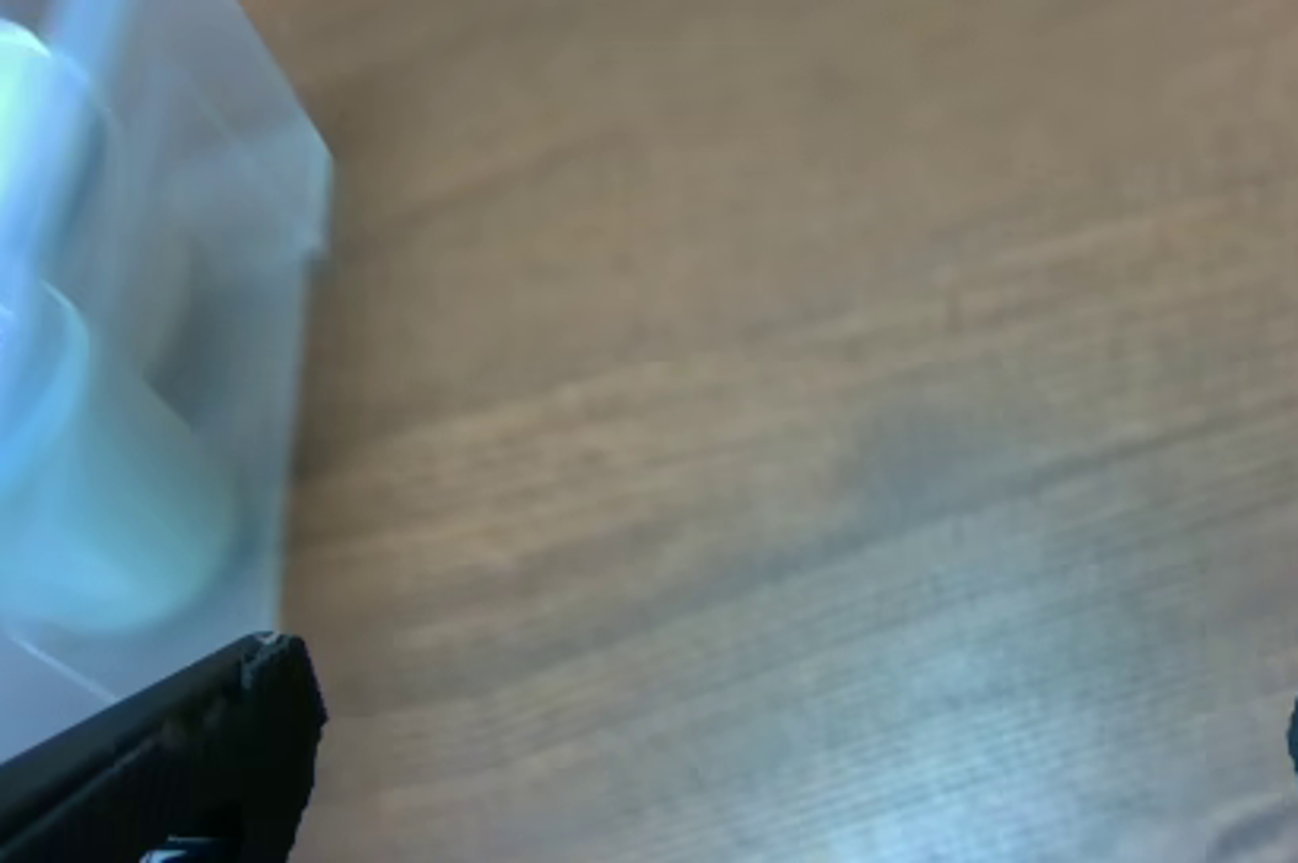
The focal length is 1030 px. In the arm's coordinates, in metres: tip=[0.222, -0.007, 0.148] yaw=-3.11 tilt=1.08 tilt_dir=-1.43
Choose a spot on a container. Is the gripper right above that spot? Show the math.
Container: at (55, 153)
Spot straight below the gripper: below the image
Offset right in the image ≈ -0.185 m
Offset up in the image ≈ 0.146 m
Image right, in the arm's axes = (cos(yaw), sin(yaw)) = (cos(-3.11), sin(-3.11)) = (-1.000, -0.032)
Image up, in the arm's axes = (-sin(yaw), cos(yaw)) = (0.032, -1.000)
Move = offset right × image right + offset up × image up = -0.185 × (-1.000, -0.032) + 0.146 × (0.032, -1.000) = (0.190, -0.140) m
Goal = tip + move = (0.222, -0.007) + (0.190, -0.140) = (0.412, -0.147) m
Distance to move = √(0.190² + (-0.140)²) = 0.236 m
Lined up (within 0.02 m)? 0.236 ≥ 0.02, so no
